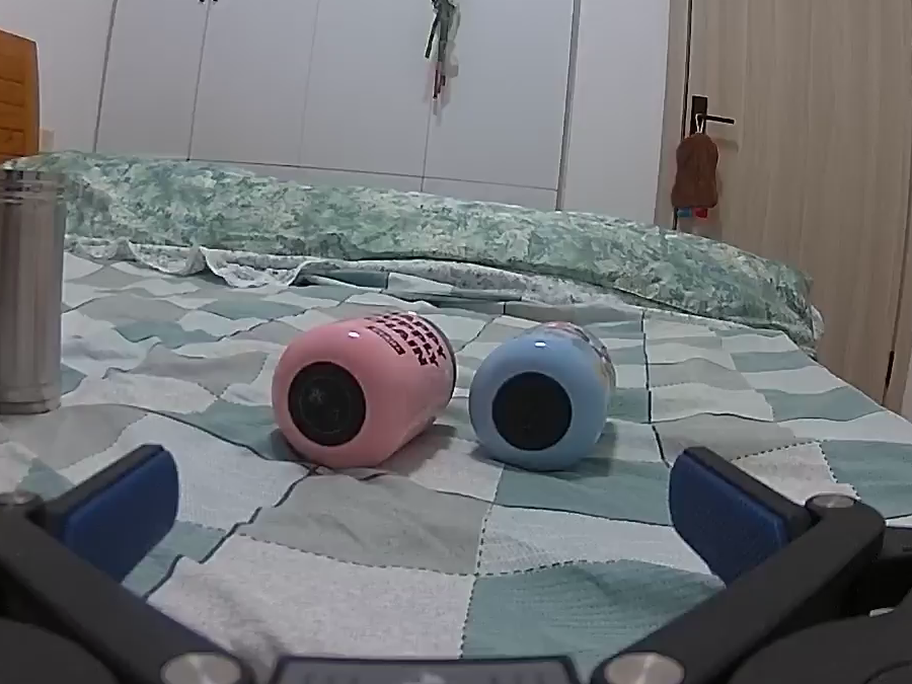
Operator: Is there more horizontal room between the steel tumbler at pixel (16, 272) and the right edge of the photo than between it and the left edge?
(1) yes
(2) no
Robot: (1) yes
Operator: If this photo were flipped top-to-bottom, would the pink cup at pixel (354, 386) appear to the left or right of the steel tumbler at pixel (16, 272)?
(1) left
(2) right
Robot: (2) right
